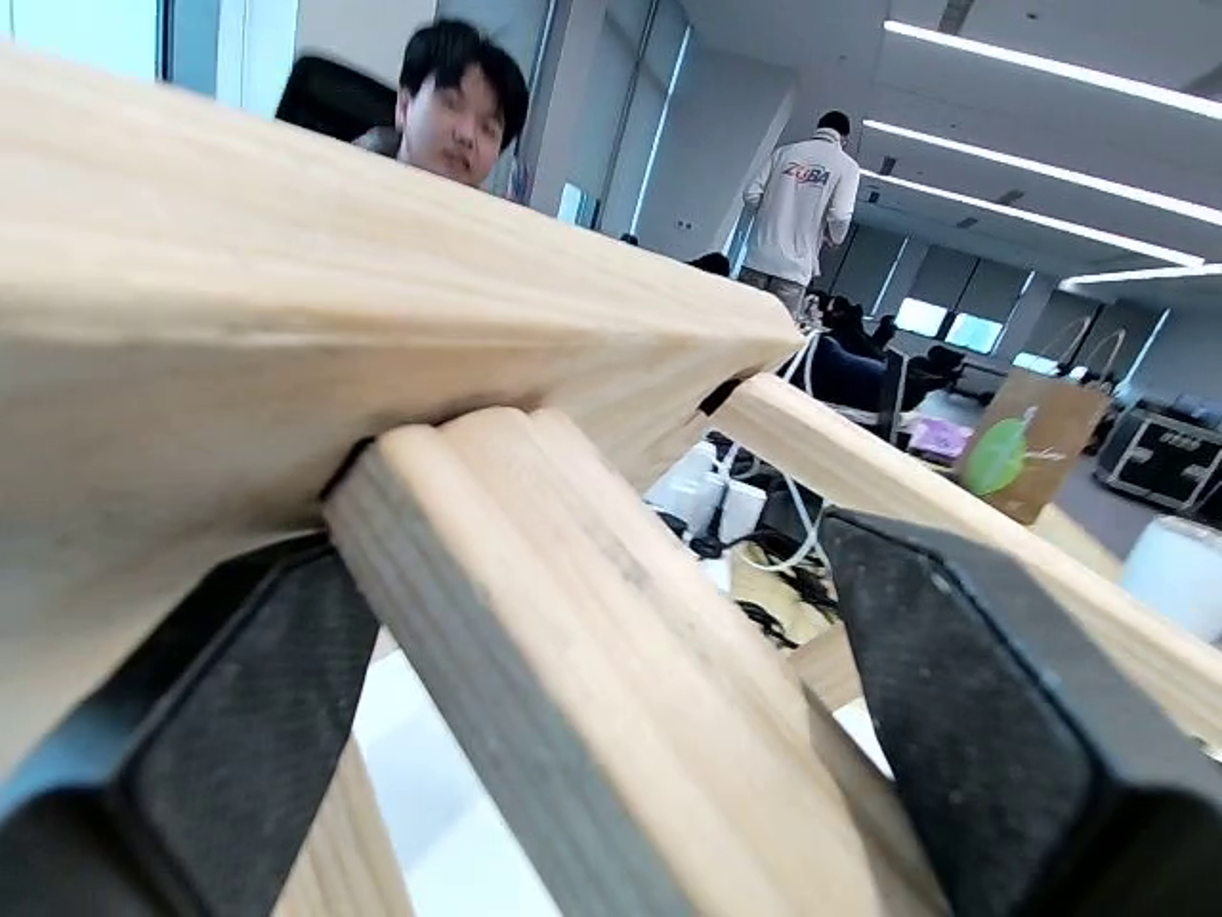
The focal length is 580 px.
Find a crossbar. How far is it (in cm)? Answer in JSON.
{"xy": [575, 633], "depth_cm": 6.2}
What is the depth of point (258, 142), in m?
0.065
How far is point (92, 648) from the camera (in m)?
0.069
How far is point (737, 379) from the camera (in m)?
0.203
